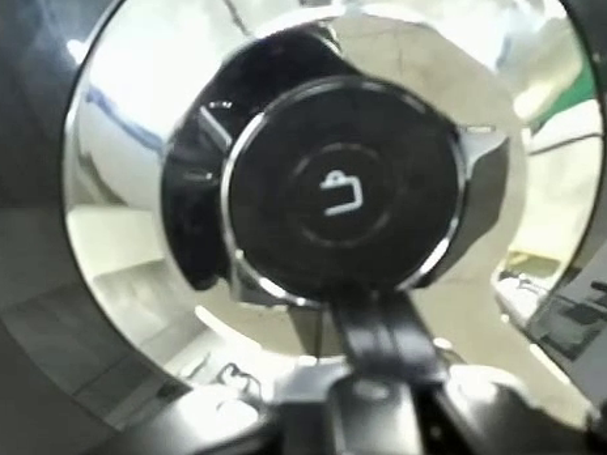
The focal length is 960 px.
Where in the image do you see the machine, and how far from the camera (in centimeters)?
(13, 186), 16.9 centimeters

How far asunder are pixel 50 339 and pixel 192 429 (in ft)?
0.246

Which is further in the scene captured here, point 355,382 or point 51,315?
point 51,315

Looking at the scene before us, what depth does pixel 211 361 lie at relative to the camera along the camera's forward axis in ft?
0.589

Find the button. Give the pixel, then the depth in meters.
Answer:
(346, 194), 0.167 meters

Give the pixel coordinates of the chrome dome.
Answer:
(143, 68)

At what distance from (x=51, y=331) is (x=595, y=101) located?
10.8 centimetres

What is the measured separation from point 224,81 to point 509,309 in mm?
68

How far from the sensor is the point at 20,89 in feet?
0.532

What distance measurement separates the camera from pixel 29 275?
0.575 feet

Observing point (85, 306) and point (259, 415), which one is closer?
point (259, 415)

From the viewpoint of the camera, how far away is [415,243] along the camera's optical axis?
0.563 ft

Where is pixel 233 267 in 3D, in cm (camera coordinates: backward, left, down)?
(-16.9, 1.3, 0.7)

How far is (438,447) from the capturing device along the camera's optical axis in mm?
127

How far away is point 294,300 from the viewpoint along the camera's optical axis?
17.3 cm

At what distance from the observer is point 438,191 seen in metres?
0.168

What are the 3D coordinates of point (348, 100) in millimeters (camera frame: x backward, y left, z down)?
(-161, -7, -21)

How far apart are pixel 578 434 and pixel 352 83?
0.066 meters

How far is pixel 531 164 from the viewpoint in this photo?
0.568 ft

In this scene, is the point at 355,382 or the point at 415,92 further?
the point at 415,92
